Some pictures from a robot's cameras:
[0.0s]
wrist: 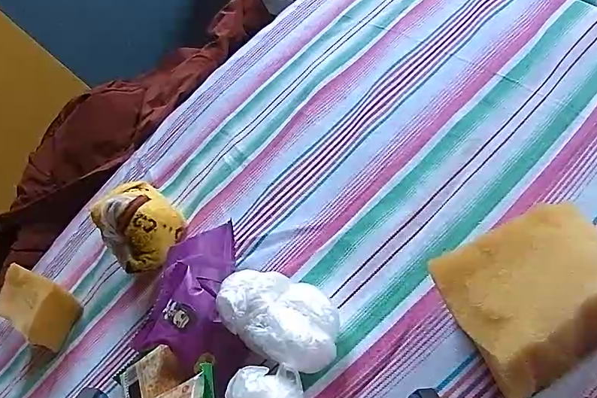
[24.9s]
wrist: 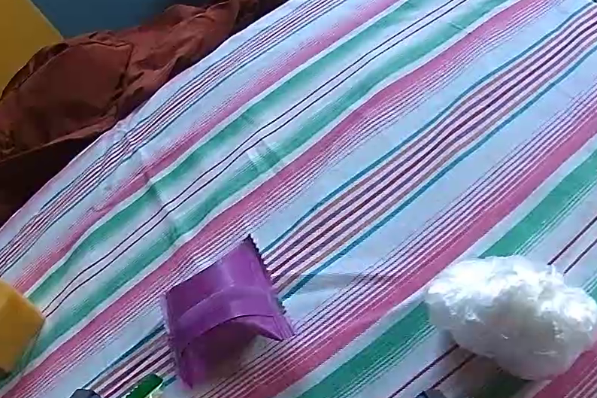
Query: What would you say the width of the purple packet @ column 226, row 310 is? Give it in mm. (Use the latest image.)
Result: 56
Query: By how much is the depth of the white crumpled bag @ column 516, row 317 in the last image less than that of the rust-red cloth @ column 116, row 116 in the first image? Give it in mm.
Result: 414
